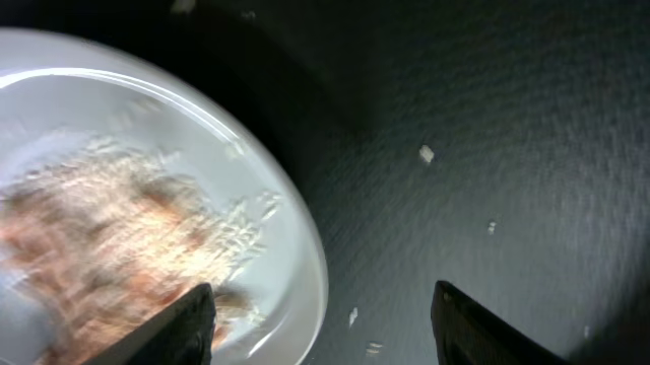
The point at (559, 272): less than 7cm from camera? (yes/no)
no
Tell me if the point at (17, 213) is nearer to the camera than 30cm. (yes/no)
yes
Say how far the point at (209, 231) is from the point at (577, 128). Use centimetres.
14
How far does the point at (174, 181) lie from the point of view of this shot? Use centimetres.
12
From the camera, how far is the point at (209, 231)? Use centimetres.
13
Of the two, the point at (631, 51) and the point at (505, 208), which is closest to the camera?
point at (631, 51)
